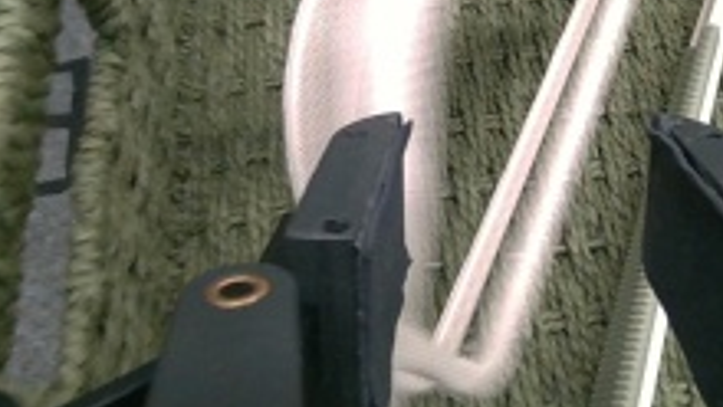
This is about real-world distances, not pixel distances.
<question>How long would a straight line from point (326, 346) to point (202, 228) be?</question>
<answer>153 millimeters</answer>
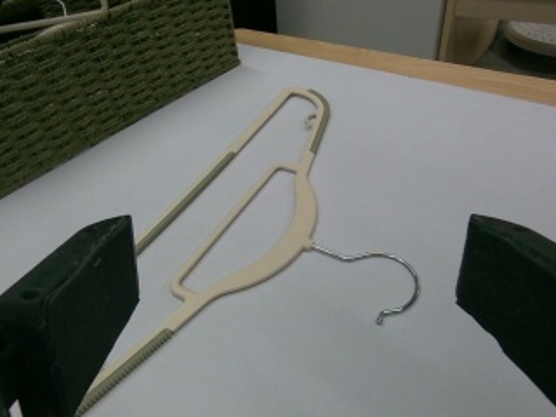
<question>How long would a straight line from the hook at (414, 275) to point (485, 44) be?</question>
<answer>1814 millimeters</answer>
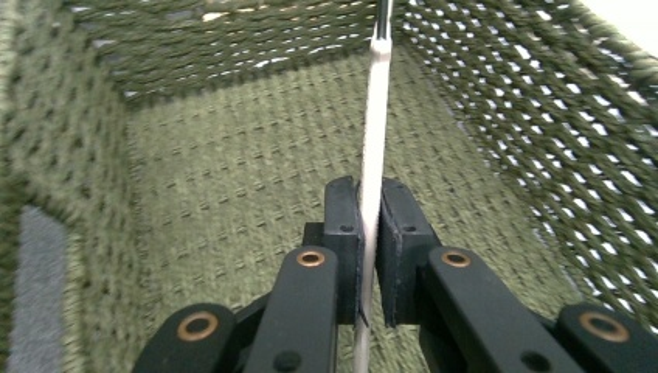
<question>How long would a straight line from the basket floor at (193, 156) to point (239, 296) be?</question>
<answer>110 millimeters</answer>
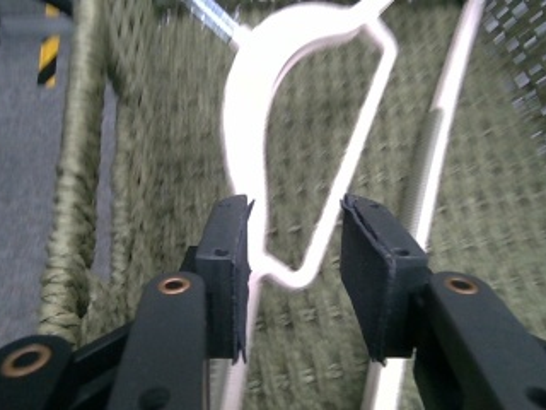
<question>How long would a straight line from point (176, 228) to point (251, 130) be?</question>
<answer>86 millimeters</answer>
